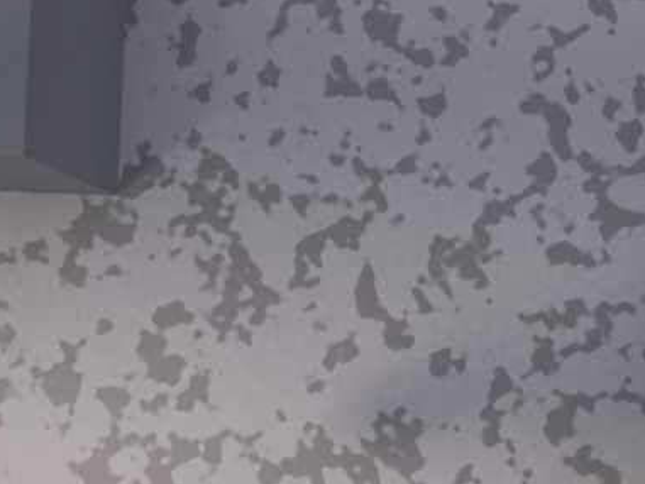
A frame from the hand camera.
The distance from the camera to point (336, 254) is 22.8 cm.
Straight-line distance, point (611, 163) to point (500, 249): 2.8 cm.
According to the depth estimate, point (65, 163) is 19.7 cm from the camera.
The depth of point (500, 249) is 22.6 cm.
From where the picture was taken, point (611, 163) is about 22.5 cm away.
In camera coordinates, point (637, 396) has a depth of 22.2 cm.
